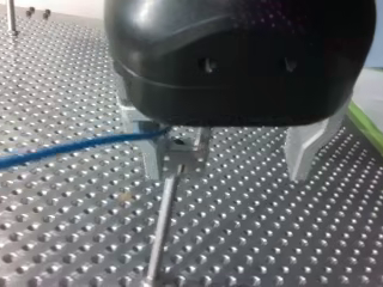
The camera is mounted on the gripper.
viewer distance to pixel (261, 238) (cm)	32
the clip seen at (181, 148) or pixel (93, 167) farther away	pixel (93, 167)
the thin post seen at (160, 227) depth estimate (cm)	23
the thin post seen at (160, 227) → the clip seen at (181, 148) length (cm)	7
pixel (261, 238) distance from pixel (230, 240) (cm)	3
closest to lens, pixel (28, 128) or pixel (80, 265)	pixel (80, 265)
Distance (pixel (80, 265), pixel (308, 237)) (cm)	20
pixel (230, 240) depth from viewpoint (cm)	31
